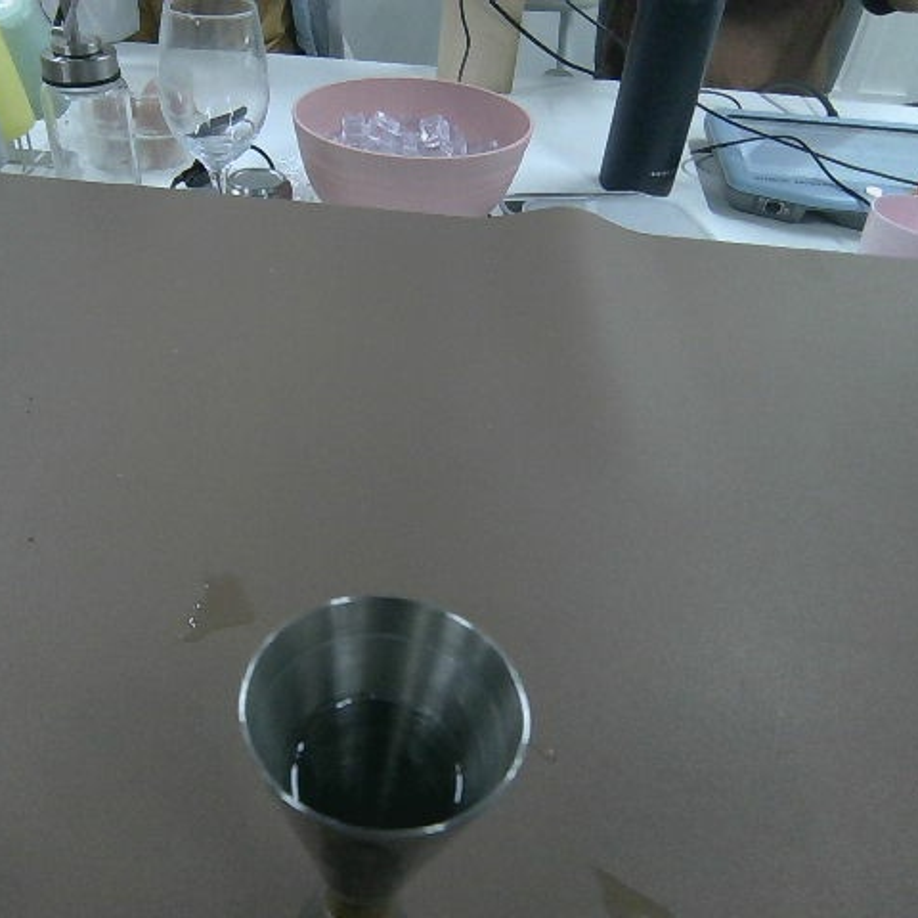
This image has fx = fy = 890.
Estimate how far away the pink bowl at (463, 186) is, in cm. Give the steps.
Physical size ≈ 17.4 cm
Opposite edges: (297, 133), (523, 155)
Apparent size = √((523 − 297)² + (155 − 133)²) = 227 px
Distance = focal length × physical size / apparent size = 890 × 17.4 / 227 = 68.2 cm
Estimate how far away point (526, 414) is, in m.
0.404
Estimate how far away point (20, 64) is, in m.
0.696
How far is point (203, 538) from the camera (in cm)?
33.6
